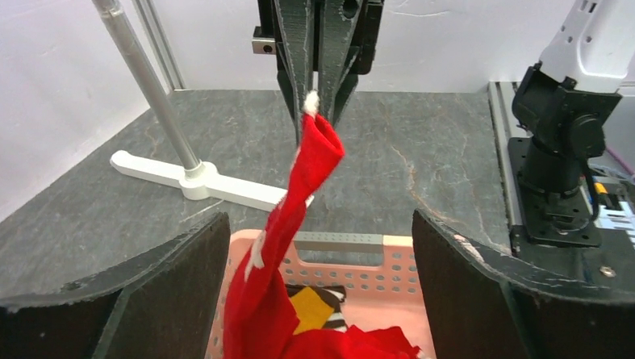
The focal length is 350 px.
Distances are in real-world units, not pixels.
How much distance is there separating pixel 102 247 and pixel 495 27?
717mm

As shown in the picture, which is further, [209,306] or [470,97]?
[470,97]

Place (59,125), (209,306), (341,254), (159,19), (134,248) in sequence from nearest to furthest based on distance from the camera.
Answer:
(209,306) → (341,254) → (134,248) → (59,125) → (159,19)

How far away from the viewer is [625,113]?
535mm

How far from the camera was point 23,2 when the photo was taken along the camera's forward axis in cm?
56.6

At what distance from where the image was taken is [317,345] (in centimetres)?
22.3

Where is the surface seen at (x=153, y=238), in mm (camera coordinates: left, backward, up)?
(215, -461, -77)

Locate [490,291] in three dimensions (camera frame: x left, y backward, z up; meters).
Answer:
(-0.038, -0.076, -0.025)

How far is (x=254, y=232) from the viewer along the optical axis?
1.081 ft

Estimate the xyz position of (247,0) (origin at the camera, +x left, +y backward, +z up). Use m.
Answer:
(0.142, -0.701, 0.363)

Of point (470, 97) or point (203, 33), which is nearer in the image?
point (470, 97)

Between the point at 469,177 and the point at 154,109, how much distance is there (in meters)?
0.419

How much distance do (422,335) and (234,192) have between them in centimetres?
29.7

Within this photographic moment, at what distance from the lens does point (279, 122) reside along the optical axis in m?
0.658

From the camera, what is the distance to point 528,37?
0.605m

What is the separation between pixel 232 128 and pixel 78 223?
29.0 cm

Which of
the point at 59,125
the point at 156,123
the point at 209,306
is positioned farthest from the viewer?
the point at 156,123

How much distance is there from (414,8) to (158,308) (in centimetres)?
67.7

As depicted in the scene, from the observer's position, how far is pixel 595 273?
0.334 m

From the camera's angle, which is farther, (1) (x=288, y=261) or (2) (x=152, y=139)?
(2) (x=152, y=139)

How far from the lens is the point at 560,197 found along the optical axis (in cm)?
40.1

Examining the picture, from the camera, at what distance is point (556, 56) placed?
33.8 cm

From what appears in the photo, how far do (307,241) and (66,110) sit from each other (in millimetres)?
585
